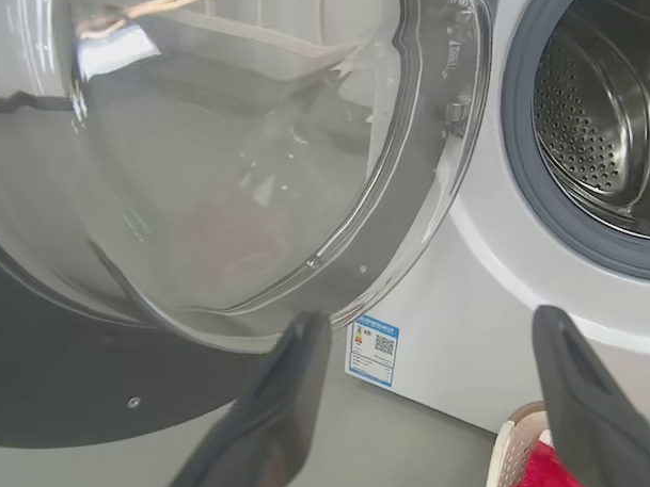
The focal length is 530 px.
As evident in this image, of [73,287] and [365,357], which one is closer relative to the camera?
[73,287]

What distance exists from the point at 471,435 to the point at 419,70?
537mm

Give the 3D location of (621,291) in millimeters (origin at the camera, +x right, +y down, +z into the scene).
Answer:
(319, 53, 516)

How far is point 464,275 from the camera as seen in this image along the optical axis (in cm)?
59.2

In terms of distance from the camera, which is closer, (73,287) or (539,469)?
(73,287)

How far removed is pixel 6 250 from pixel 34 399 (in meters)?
0.091

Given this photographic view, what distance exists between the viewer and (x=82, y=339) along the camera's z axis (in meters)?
0.312

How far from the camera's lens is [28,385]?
0.299 metres

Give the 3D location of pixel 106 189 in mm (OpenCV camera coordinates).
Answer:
(-101, -26, 268)

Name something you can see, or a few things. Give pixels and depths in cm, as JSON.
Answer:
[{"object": "door", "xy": [99, 102], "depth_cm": 25.2}]

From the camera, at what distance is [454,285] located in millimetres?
607

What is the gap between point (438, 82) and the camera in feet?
1.189

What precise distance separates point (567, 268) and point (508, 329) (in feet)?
0.346

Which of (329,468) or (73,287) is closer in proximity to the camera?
(73,287)

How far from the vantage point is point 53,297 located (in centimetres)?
28.7

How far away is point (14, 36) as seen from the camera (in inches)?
8.78

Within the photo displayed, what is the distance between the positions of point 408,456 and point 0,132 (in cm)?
60.6

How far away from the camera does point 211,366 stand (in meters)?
0.388
